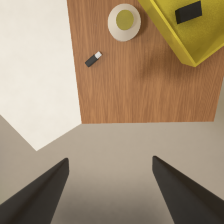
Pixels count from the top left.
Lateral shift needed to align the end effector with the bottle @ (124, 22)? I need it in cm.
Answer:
Right by 2.5 centimetres.
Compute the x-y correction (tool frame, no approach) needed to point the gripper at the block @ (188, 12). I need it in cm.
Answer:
Right by 17.2 centimetres and up by 22.9 centimetres.
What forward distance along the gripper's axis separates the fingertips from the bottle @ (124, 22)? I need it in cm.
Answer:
Roughly 15.8 centimetres.
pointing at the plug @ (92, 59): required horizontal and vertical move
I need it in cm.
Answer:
Left by 4.3 centimetres and up by 13.8 centimetres.
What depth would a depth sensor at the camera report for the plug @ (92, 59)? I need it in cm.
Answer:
Roughly 41.8 centimetres.
